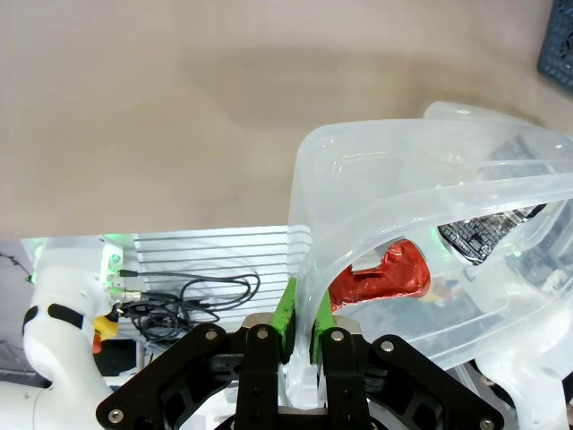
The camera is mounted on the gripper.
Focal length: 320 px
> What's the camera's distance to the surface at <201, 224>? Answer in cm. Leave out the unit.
37.2
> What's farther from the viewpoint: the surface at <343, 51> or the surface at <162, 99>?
surface at <343, 51>
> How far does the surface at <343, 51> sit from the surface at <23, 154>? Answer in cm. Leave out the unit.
34.9
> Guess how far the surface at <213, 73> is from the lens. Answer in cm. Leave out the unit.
28.3
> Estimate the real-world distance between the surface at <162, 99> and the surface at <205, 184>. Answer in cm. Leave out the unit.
10.6
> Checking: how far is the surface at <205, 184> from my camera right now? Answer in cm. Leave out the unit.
34.7
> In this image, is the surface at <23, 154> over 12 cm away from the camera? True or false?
True
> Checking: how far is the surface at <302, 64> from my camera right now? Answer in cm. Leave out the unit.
31.1
